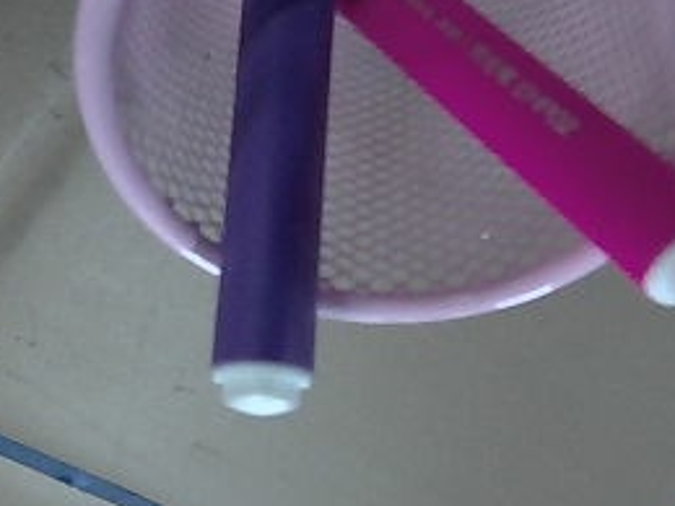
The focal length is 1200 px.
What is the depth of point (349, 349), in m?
0.346
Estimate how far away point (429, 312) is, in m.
0.194
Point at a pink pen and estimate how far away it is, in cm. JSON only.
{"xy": [673, 240], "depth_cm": 15.7}
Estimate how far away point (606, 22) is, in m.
0.202
